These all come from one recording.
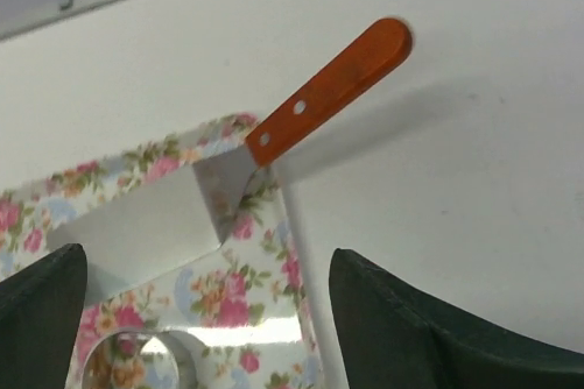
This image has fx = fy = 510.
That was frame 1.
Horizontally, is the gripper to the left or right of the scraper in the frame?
right
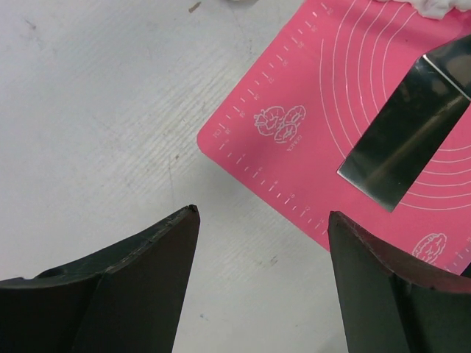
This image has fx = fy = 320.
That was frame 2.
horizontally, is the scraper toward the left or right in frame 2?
right
